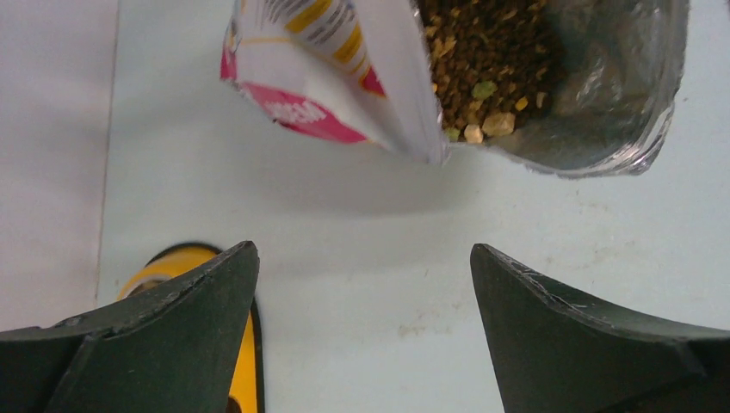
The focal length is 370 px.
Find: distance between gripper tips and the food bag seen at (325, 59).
12.6 cm.
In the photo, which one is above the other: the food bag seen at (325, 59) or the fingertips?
The food bag seen at (325, 59).
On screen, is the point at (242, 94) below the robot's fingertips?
No.
